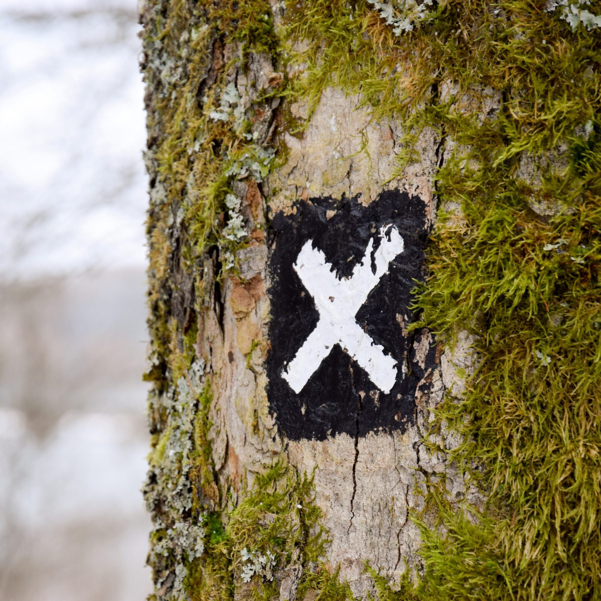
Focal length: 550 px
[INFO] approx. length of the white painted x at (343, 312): 10.2 cm
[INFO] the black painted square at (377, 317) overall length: 13.0 cm
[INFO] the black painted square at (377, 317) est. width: 9.1 cm
